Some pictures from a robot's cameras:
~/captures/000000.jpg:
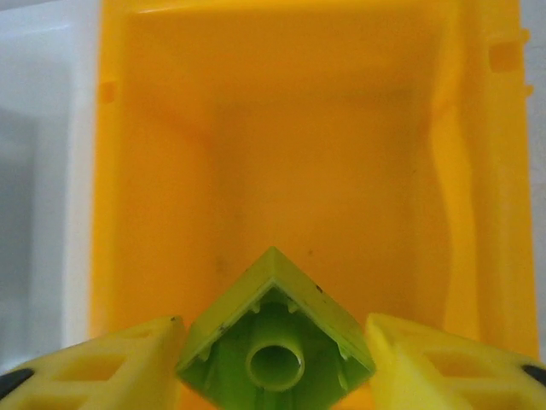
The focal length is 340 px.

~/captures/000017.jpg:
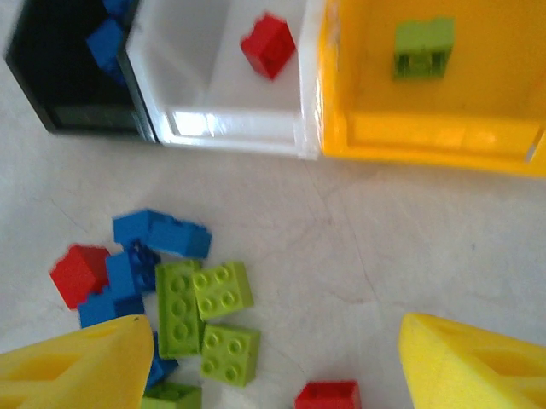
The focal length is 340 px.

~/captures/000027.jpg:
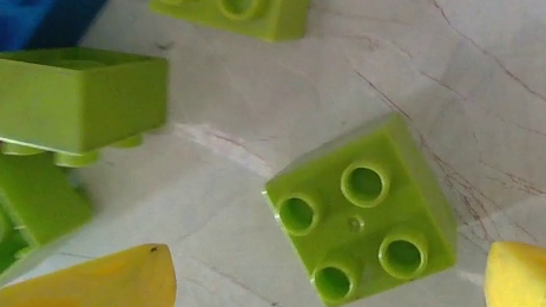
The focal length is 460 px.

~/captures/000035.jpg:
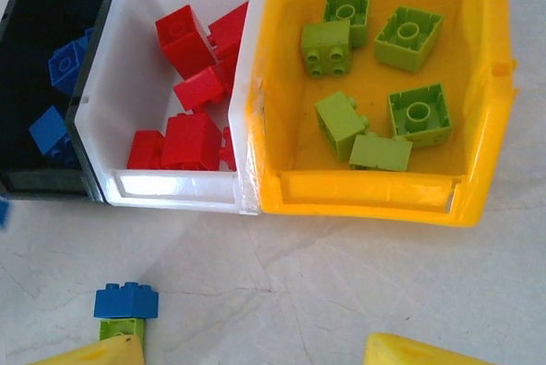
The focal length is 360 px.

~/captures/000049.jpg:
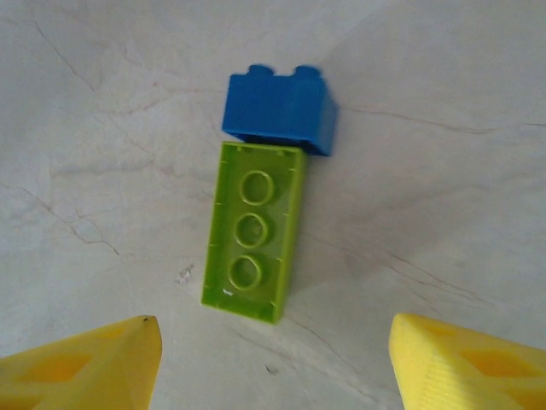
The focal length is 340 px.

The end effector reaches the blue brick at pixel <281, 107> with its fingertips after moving 0.1 inches right, 2.1 inches up and 1.4 inches forward.
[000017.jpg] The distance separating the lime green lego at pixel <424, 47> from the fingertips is 7.2 inches.
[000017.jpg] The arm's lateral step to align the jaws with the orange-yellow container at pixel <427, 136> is 3.3 inches right.
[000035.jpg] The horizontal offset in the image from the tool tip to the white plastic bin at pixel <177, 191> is 1.9 inches left.
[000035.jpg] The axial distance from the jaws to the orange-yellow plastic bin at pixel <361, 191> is 4.6 inches.
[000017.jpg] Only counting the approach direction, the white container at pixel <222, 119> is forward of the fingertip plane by 6.2 inches.
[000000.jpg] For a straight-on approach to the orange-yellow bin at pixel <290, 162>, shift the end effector 0.3 inches right and 0.7 inches up.
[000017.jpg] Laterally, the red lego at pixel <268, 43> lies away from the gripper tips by 0.1 inches left.
